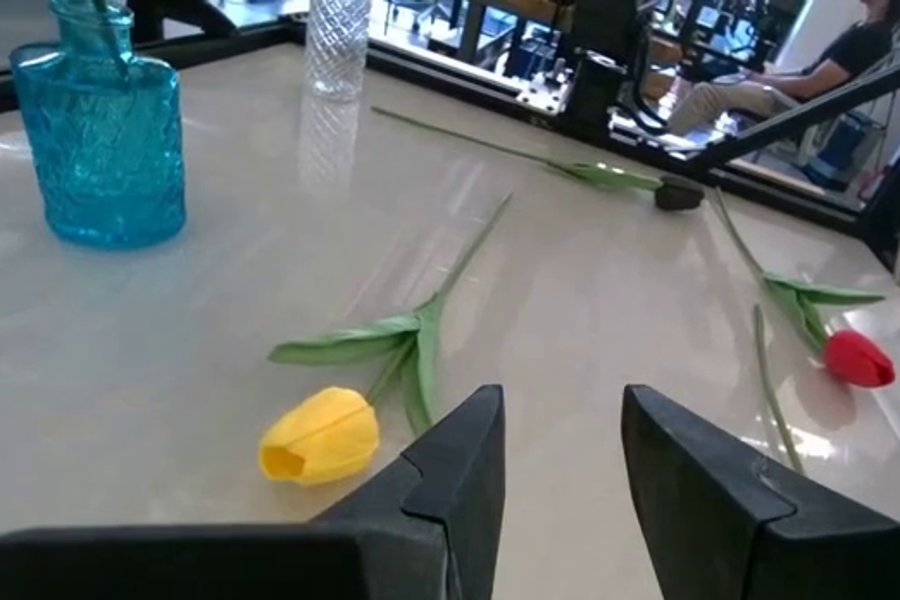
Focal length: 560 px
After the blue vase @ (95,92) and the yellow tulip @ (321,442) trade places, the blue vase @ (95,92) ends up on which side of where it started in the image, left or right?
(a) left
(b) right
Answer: b
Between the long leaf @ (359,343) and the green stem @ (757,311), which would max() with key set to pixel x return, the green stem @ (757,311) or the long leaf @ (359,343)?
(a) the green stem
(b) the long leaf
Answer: a
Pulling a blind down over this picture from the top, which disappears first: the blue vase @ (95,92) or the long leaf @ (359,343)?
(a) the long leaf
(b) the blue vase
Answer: b
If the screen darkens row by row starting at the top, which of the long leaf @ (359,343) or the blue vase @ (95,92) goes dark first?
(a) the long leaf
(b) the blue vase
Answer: b
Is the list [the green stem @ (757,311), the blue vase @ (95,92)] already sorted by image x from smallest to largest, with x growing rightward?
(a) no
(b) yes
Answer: a
